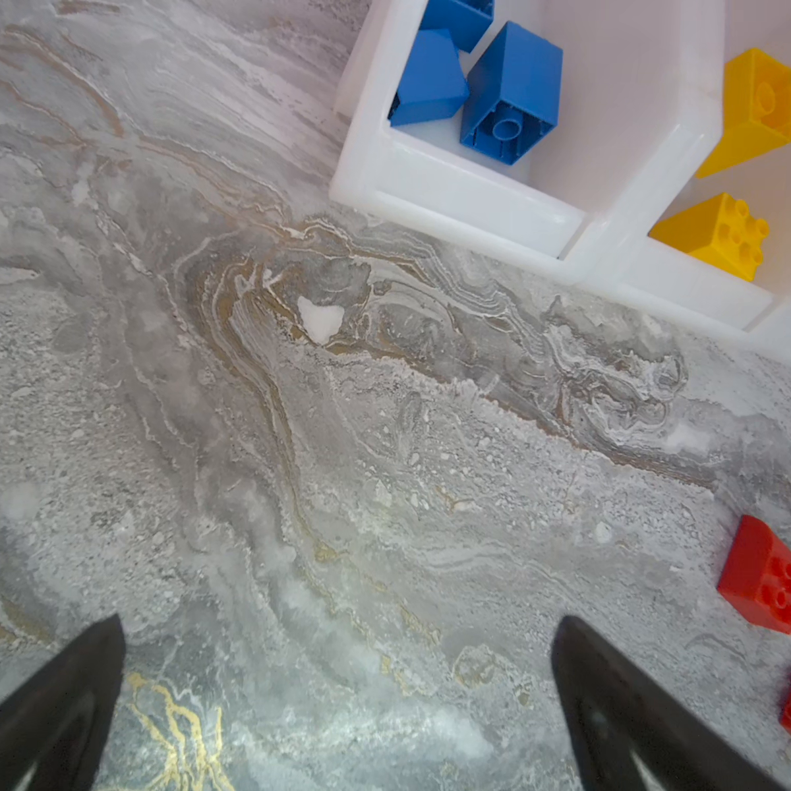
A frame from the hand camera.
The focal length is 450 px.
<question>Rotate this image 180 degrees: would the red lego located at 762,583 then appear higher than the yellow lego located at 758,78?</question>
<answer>yes</answer>
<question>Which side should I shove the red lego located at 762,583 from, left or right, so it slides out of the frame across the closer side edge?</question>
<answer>left</answer>
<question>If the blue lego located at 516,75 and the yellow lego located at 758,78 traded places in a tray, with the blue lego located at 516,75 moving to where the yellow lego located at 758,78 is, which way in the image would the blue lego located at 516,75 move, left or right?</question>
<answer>right</answer>
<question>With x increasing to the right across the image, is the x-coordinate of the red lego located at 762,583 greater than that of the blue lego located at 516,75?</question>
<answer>yes</answer>
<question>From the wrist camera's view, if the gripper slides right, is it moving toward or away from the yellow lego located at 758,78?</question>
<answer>toward</answer>
